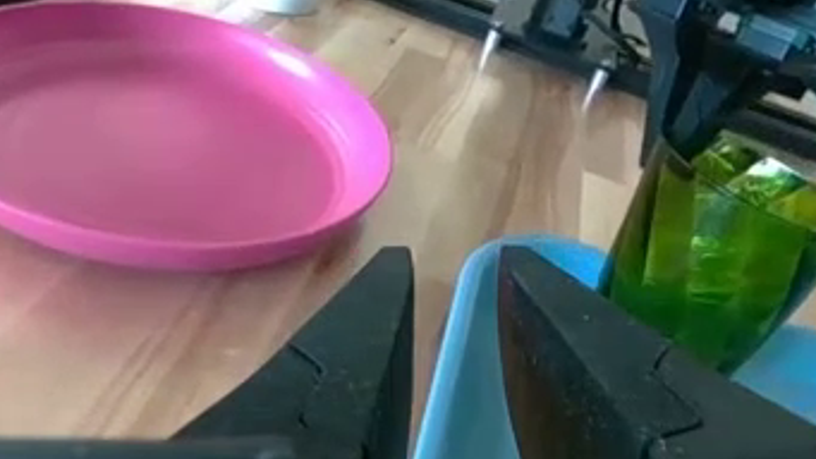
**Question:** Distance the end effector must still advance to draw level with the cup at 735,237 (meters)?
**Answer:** Roughly 0.181m ahead of the tips.

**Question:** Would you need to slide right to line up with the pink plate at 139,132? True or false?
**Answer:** False.

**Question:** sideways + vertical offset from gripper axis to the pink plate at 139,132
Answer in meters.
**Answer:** Go 0.153m left and 0.083m down.

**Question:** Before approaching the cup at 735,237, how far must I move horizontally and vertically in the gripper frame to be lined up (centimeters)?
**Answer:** It's 12.6cm right and 8.3cm down in the gripper's frame.

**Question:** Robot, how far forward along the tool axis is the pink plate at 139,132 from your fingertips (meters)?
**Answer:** Around 0.314m to go.

